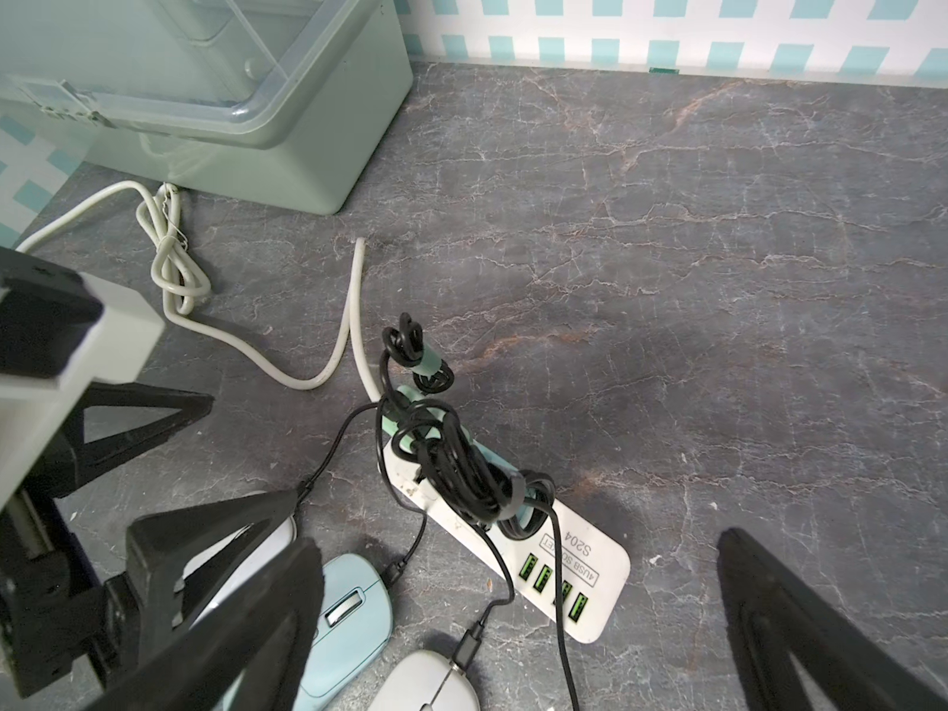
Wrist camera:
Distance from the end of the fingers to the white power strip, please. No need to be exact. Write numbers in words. fourteen centimetres
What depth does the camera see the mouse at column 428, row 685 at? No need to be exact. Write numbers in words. twenty-two centimetres
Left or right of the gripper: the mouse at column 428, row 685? left
